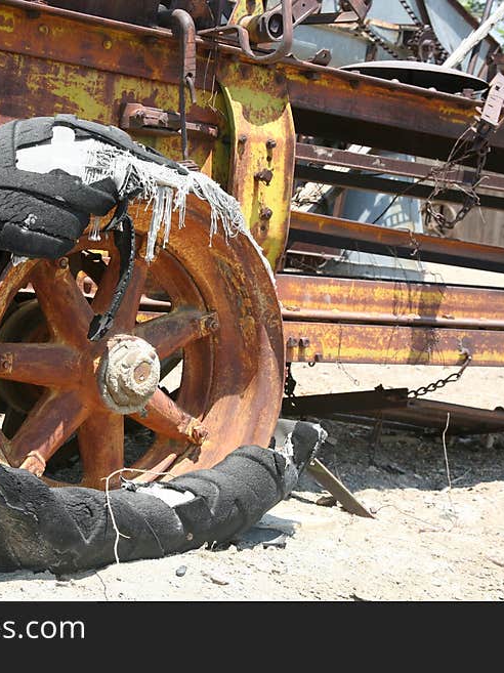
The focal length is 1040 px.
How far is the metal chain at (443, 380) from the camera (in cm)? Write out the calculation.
Edges: (409, 398), (471, 355)
Real size: about 32.2 cm
Size in pixels = sqrt((471 - 409)^2 + (398 - 355)^2) = 75 px
Depth = focal length * real size / size in pixels = 1040 * 32.2 / 75 = 446.5 cm
